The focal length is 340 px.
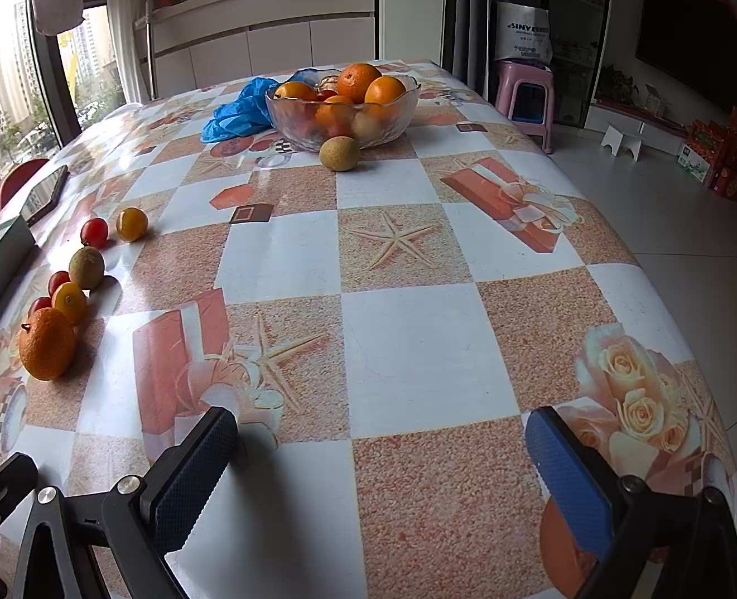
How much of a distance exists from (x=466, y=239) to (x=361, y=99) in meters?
0.162

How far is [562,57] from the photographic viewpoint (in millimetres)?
1429

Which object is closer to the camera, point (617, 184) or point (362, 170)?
point (362, 170)

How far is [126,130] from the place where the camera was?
404 millimetres

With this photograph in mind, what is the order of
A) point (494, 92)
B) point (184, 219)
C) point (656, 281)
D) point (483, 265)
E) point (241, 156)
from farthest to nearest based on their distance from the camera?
point (494, 92)
point (656, 281)
point (241, 156)
point (184, 219)
point (483, 265)

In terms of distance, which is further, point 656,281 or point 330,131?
point 656,281

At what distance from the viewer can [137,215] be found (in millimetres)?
182

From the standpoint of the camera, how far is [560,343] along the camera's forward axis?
0.425 ft

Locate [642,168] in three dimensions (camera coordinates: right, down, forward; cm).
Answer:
(177.7, -89.0, 158.6)

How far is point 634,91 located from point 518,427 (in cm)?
282.0

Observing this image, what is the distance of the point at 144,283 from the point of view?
0.534 ft

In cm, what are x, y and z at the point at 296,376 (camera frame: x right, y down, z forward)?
(-2.8, 2.9, 12.7)

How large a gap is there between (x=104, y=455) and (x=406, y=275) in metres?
0.159

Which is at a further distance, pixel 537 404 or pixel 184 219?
pixel 184 219

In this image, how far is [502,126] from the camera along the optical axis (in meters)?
0.280

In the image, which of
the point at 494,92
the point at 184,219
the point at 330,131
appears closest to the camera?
the point at 184,219

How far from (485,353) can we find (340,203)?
12.4 centimetres

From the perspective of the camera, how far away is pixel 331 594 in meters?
0.074

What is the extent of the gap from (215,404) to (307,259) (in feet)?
0.274

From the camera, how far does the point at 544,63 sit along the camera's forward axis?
3.996 ft

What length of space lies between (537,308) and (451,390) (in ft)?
0.195

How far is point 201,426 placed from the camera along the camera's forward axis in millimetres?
91

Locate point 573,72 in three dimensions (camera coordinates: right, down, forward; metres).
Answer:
(1.235, -1.419, 1.479)
